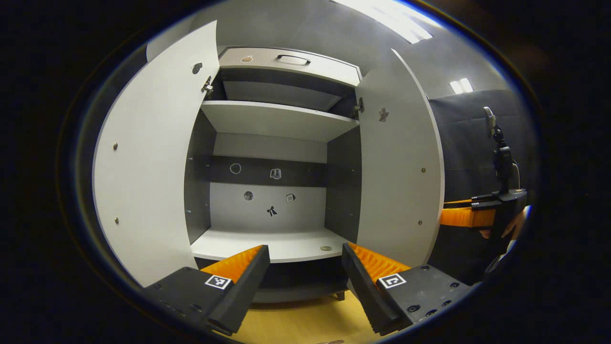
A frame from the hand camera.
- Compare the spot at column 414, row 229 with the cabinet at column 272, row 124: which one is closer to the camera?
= spot at column 414, row 229
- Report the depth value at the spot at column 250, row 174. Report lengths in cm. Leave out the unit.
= 55.7
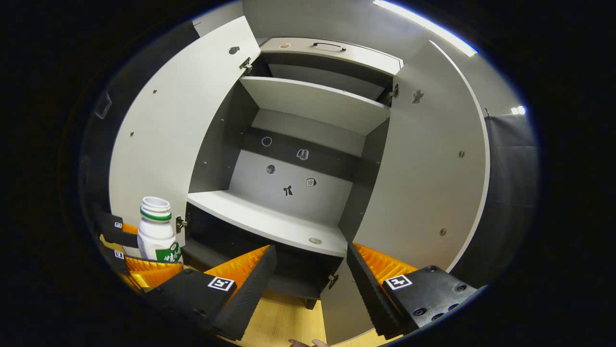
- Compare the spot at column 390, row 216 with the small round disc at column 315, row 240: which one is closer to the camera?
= spot at column 390, row 216
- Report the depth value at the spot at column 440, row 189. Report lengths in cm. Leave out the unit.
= 13.5
